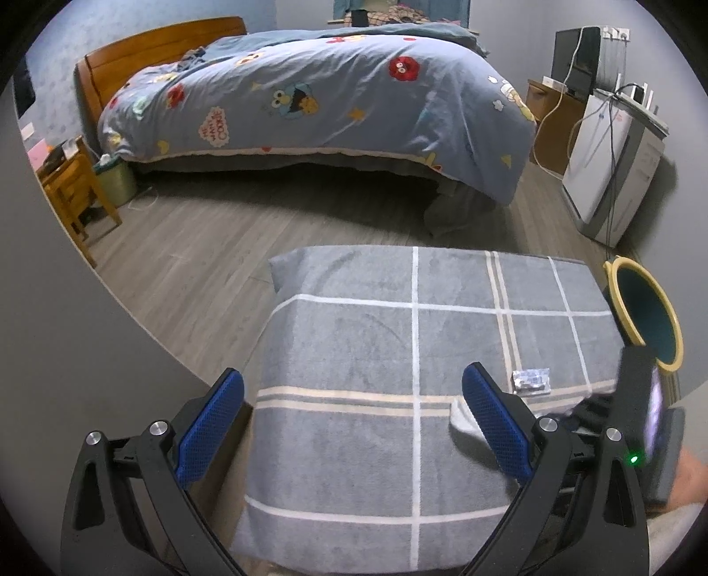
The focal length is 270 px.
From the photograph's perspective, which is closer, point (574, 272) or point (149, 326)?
point (574, 272)

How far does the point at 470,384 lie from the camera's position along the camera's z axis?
103 mm

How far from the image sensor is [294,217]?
0.821 meters

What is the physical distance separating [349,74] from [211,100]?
50.7cm

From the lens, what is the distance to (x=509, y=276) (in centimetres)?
36.3

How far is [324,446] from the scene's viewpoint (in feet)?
0.758

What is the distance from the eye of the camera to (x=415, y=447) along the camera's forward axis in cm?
23.0

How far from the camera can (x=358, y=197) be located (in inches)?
34.84

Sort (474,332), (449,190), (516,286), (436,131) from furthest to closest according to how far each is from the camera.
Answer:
(449,190) > (436,131) > (516,286) > (474,332)

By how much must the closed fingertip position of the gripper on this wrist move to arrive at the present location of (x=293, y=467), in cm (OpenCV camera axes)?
(-5.8, 13.0, 8.6)

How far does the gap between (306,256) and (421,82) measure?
20.60 inches

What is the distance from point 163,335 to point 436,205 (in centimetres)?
82.5

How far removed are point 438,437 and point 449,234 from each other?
2.149ft

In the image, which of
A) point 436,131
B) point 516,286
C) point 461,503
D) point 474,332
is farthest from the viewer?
point 436,131

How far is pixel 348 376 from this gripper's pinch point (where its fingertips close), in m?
0.157

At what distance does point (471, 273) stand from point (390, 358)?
179 mm

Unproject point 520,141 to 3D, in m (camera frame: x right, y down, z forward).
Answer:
(0.400, -0.366, 0.495)

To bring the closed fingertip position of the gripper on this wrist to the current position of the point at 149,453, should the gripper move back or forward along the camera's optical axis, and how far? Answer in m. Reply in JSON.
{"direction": "back", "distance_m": 0.080}

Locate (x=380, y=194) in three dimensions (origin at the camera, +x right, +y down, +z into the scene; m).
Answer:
(0.090, -0.339, 0.896)

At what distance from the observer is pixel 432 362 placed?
0.288 m

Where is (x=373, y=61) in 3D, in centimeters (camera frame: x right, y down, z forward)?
(4.8, -58.0, 50.3)

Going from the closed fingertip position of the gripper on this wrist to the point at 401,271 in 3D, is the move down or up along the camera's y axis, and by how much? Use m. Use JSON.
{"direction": "up", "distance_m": 0.064}

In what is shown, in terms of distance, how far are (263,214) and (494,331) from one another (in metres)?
0.771

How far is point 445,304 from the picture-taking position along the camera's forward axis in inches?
13.20

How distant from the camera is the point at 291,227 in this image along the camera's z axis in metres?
0.788

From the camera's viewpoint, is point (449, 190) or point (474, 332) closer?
point (474, 332)

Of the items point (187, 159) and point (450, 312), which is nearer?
point (450, 312)
